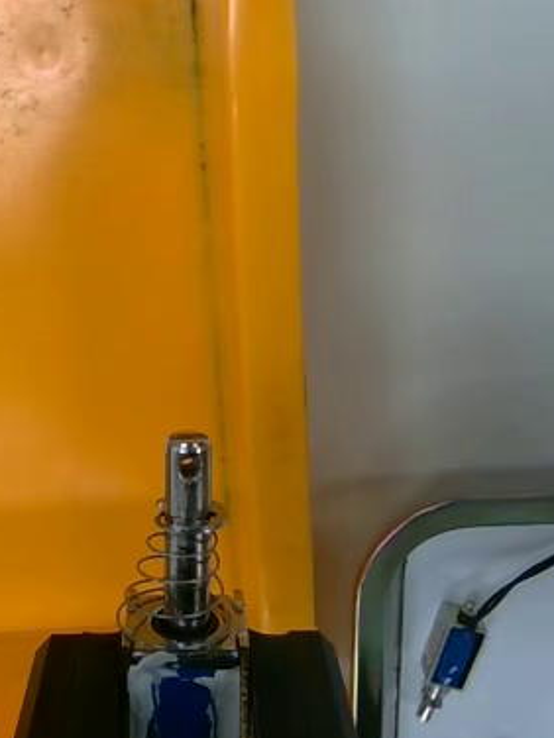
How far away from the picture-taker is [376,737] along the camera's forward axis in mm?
304

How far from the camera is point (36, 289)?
0.830ft

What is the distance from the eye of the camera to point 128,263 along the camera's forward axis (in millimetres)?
254

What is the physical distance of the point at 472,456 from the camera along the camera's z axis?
0.980 feet

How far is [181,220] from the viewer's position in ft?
0.82

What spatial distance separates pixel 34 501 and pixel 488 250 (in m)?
0.18

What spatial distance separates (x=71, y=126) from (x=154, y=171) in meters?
0.03

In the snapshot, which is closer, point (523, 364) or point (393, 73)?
point (393, 73)

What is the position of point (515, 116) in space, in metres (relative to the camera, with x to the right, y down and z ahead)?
(0.078, -0.083, 0.256)

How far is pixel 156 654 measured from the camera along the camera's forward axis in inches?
3.80

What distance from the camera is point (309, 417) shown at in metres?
0.28

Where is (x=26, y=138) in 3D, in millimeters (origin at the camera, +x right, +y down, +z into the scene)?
(-80, -74, 235)

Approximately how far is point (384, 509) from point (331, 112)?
0.483 feet

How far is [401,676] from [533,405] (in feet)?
0.41

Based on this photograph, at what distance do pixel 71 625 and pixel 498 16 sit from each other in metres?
0.27

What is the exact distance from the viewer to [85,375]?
26.6 cm

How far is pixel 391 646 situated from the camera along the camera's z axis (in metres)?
0.32

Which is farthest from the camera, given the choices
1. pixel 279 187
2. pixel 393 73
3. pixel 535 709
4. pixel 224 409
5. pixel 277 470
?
pixel 535 709

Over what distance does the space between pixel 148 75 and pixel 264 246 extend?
0.09 meters

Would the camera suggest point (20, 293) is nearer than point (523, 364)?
Yes

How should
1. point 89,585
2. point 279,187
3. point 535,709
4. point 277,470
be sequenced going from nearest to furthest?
point 279,187
point 277,470
point 89,585
point 535,709

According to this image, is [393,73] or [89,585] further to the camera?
[89,585]

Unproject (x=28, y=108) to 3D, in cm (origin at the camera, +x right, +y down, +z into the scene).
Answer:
(-7.9, -8.2, 23.1)
